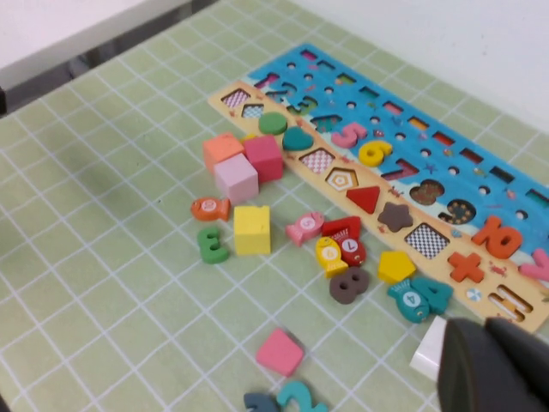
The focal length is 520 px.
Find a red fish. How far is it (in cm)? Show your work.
Pixel: (207, 209)
Edges: (210, 197), (210, 220)
Size in the image = 220 − 197 = 23 px
Real size ≈ 2.5 cm
Distance = focal length × real size / size in the image = 520 × 2.5 / 23 = 56.5 cm
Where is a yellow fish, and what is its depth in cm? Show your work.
Pixel: (328, 252)
Edges: (320, 237), (338, 274)
Size in the image = √((338 − 320)² + (274 − 237)²) = 41 px
Real size ≈ 4.1 cm
Distance = focal length × real size / size in the image = 520 × 4.1 / 41 = 52.0 cm
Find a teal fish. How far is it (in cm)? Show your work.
Pixel: (413, 305)
Edges: (397, 284), (423, 319)
Size in the image = √((423 − 397)² + (319 − 284)²) = 44 px
Real size ≈ 3.9 cm
Distance = focal length × real size / size in the image = 520 × 3.9 / 44 = 46.1 cm
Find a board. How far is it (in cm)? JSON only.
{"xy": [460, 190], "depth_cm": 56.5}
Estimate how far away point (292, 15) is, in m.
0.784
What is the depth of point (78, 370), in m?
0.446
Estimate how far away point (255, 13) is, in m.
0.788
